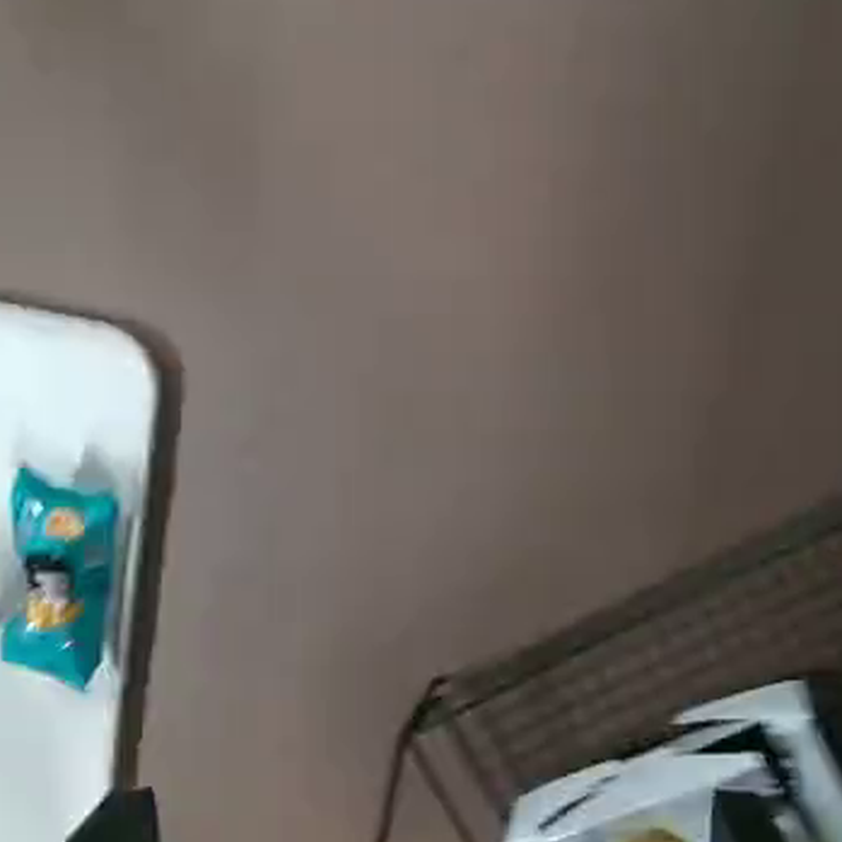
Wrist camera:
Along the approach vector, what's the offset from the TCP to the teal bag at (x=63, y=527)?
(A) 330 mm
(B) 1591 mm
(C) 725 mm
(A) 330 mm

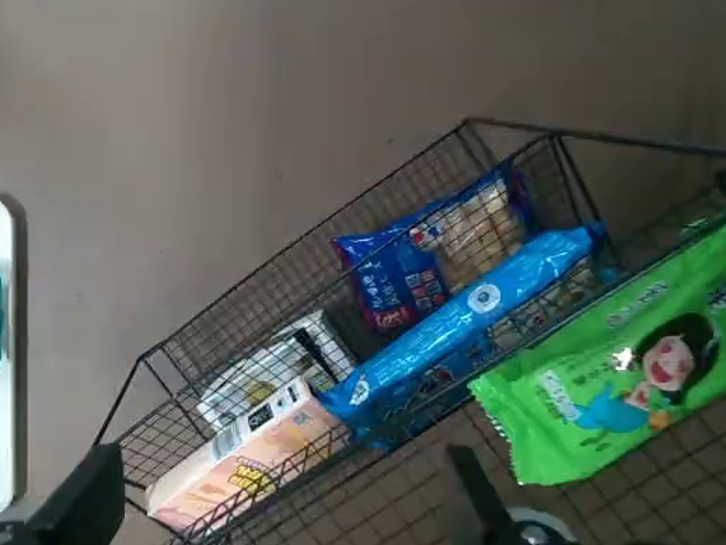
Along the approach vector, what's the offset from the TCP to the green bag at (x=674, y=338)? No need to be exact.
32 mm

